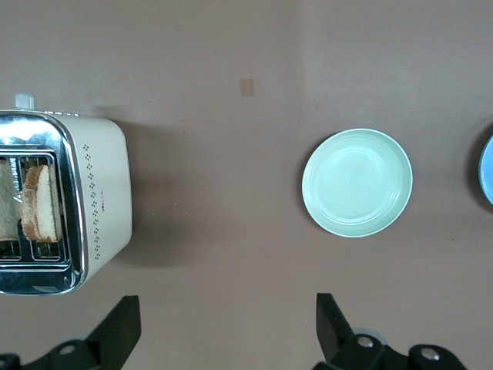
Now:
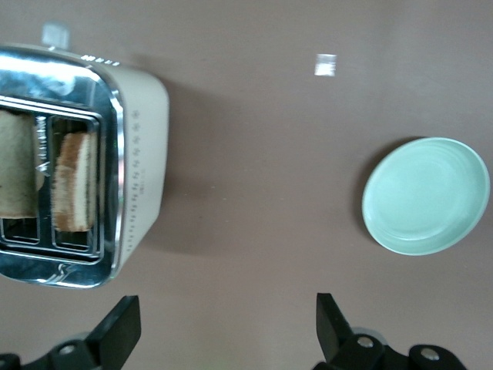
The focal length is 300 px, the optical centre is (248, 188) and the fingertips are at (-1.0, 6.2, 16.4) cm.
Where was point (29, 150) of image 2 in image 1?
[8, 186]
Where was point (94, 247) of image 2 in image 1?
[64, 256]
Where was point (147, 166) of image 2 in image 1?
[106, 188]
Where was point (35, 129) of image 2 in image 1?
[9, 168]
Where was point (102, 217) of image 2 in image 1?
[67, 230]
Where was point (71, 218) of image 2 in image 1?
[37, 228]
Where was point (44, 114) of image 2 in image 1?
[14, 156]
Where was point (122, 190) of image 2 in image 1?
[79, 206]
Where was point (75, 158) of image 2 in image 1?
[36, 182]
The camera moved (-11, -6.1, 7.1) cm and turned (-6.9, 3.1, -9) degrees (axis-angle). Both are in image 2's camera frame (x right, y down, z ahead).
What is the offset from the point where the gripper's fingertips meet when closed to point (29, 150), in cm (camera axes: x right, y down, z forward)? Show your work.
Match in image 1: (8, 186)
Lens distortion: small
Without the rotation = (8, 186) rotated by (6.9, -3.1, 9) degrees = (-18, 107)
Disparity in x = -18 − 29 = -47 px
Pixels from centre = -18 − 248 = -266 px
Depth = (focal length × move right − pixels from centre × move ahead) ÷ disparity = (300 × (-11) − (-266) × 7.1) ÷ (-47) = (-3300 − (-1888.6)) ÷ (-47) = -1411.4 ÷ (-47) = 30.0 cm
Right of the camera ≈ -22.2 cm
Down from the camera ≈ -3.8 cm
From the fingertips = (right, down, depth) − fingertips = (-22.2, -3.8, 30.0) − (-1.0, 6.2, 16.4) = (-21.2, -10.0, 13.6) cm
Would closing now pinch that exact spot? no
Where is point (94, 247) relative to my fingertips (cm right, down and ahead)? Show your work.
Match in image 1: (64, 256)
Lens distortion: small
Without the rotation = (64, 256) rotated by (6.9, -3.1, 9) degrees = (38, 189)
Disparity in y = 189 − 247 = -58 px
Pixels from centre = 189 − 188 = 1 px
Depth = (focal length × move down − pixels from centre × move ahead) ÷ disparity = (300 × (-6.1) − 1 × 7.1) ÷ (-58) = (-1830 − 7.1) ÷ (-58) = -1837.1 ÷ (-58) = 31.7 cm
Right of the camera ≈ -16.5 cm
Down from the camera ≈ 6.3 cm
From the fingertips = (right, down, depth) − fingertips = (-16.5, 6.3, 31.7) − (-1.0, 6.2, 16.4) = (-15.5, 0.1, 15.3) cm
Would closing now pinch that exact spot? no
